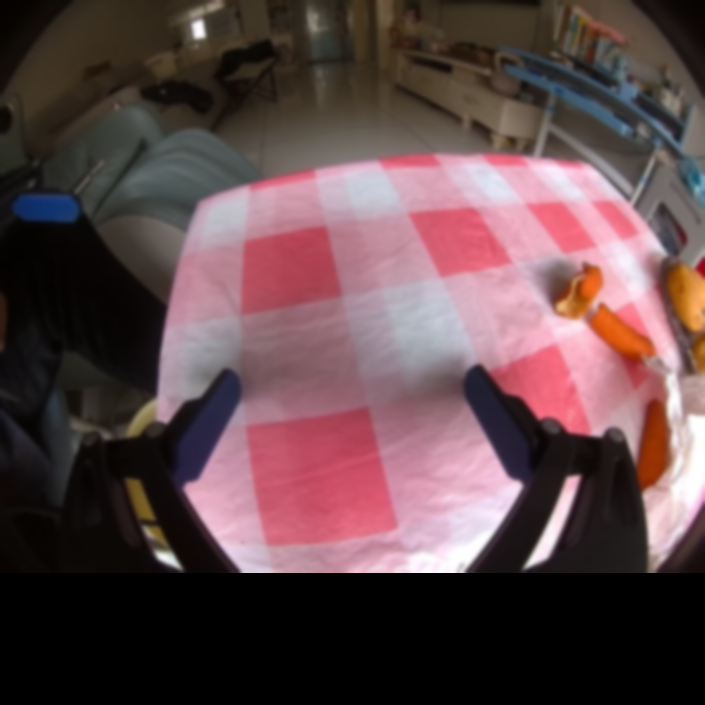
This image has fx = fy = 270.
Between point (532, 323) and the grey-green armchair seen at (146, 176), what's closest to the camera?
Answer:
Looks like point (532, 323).
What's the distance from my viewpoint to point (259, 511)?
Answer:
Point (259, 511) sits about 7.9 cm away.
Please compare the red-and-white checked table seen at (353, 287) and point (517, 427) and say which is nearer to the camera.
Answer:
That would be point (517, 427).
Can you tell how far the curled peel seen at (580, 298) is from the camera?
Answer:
Maybe 11.7 cm.
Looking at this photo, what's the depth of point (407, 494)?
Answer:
About 8.4 cm from the camera.
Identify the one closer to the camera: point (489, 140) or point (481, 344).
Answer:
That would be point (481, 344).
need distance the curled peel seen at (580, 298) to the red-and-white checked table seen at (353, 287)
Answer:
That's roughly 13.4 cm.
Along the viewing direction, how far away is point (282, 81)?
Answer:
Somewhere near 247.1 cm.
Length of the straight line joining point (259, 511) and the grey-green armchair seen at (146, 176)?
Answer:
~54.8 cm
